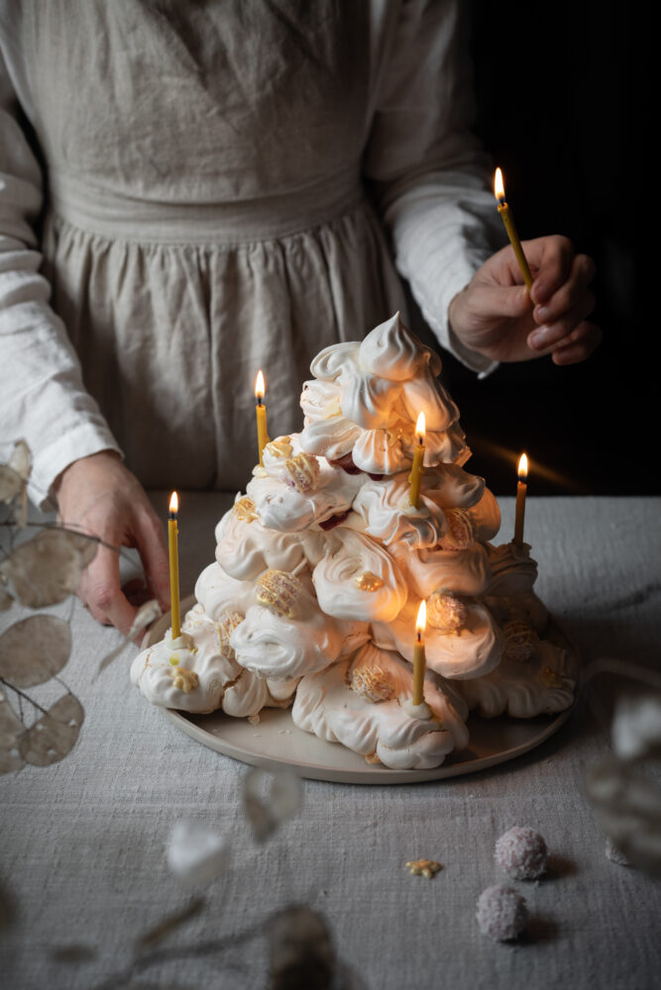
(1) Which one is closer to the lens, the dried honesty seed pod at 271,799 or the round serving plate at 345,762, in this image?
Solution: dried honesty seed pod
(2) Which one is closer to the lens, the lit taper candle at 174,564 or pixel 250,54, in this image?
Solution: lit taper candle at 174,564
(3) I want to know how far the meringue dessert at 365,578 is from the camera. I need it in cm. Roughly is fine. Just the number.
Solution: 91
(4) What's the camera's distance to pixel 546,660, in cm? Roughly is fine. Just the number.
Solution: 100
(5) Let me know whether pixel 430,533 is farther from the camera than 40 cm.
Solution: Yes.
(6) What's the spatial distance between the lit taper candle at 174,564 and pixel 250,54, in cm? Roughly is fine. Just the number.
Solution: 52
